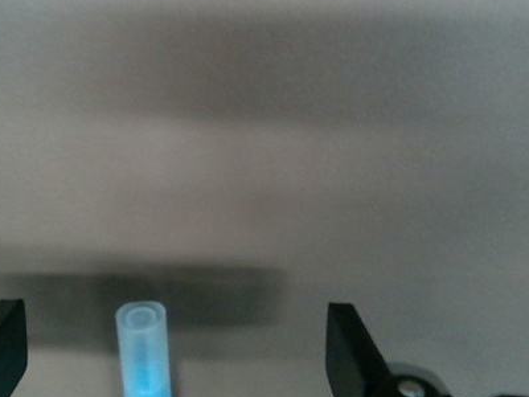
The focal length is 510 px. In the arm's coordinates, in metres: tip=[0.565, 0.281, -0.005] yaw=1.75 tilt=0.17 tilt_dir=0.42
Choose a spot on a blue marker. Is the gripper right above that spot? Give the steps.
Blue marker: at (140, 319)
Going straight down, the gripper lands at: (182, 313)
Error right in the image ≈ -0.013 m
Error up in the image ≈ 0.002 m
Image right, in the arm's axes = (cos(yaw), sin(yaw)) = (cos(1.75), sin(1.75)) = (-0.178, 0.984)
Image up, in the arm's axes = (-sin(yaw), cos(yaw)) = (-0.984, -0.178)
Move = error right * image right + error up * image up = -0.013 * (-0.178, 0.984) + 0.002 * (-0.984, -0.178) = (0.000, -0.013) m
Goal = tip + move = (0.565, 0.281) + (0.000, -0.013) = (0.565, 0.268) m
Length of the move = sqrt(0.000^2 + (-0.013)^2) = 0.013 m
Lined up (within 0.02 m)? 0.013 < 0.02, so yes
